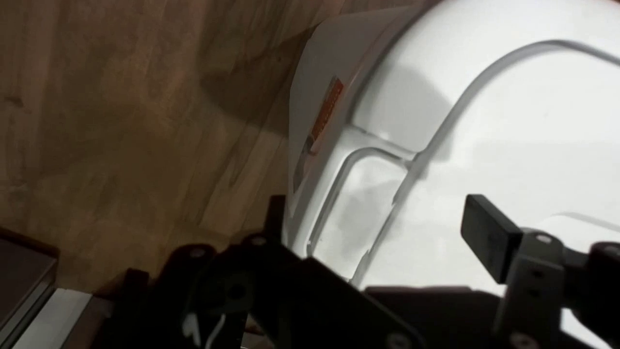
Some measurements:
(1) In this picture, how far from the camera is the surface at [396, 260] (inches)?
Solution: Roughly 8.8 inches.
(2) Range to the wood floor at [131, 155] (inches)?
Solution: Roughly 30.9 inches.
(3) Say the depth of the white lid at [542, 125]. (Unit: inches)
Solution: Roughly 7.5 inches.
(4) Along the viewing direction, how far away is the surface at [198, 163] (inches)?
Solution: Roughly 31.9 inches.
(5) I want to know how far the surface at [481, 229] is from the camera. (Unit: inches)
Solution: Roughly 5.7 inches.
